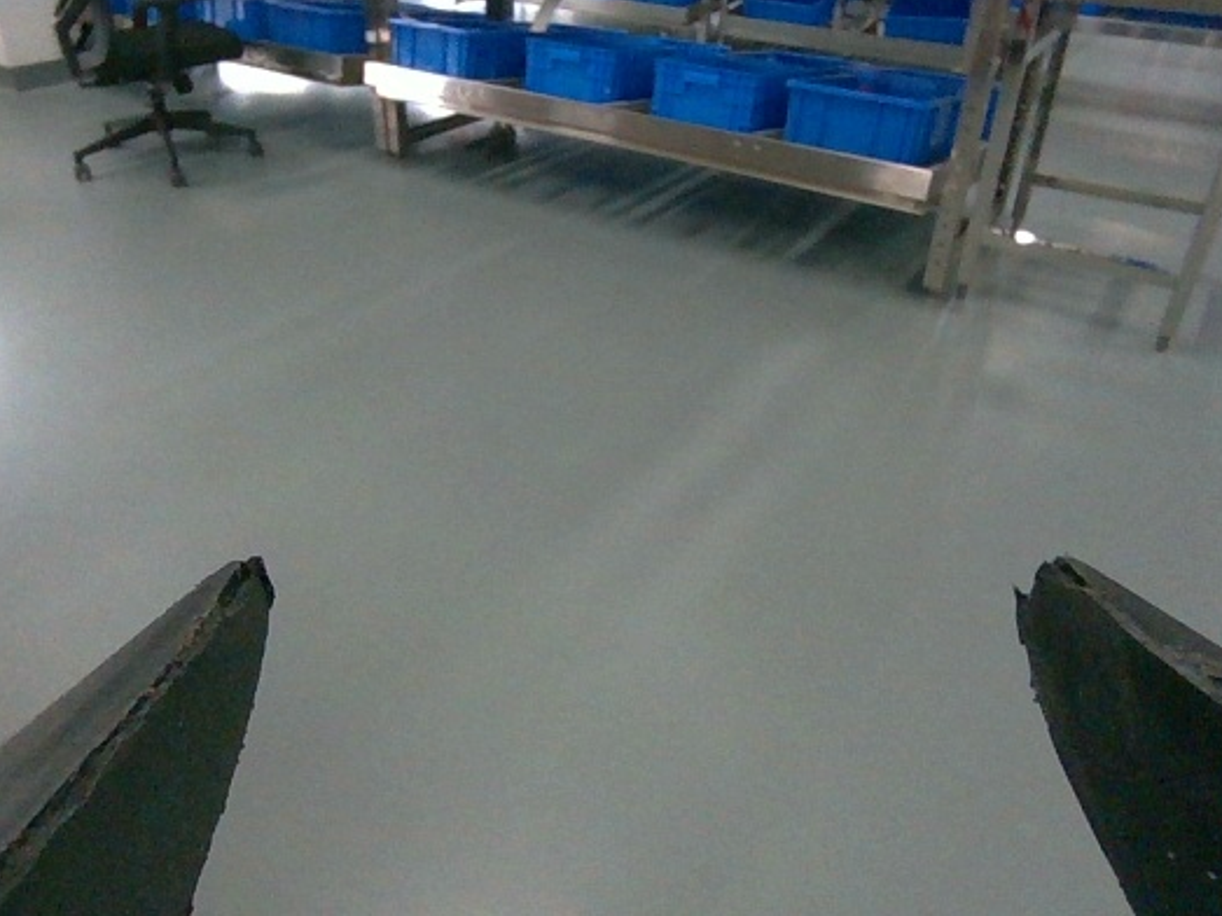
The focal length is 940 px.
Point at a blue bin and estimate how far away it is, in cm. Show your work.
Position in the image: (875, 110)
Edges: (790, 100), (957, 124)
Span in the image = √((957 - 790)² + (124 - 100)²) = 169 px
Real span ≈ 41.1 cm
Distance = focal length · real span / span in the image = 940 · 41.1 / 169 = 228.6 cm
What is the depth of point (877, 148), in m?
2.23
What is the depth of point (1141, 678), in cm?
8.3
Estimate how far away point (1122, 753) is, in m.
0.09
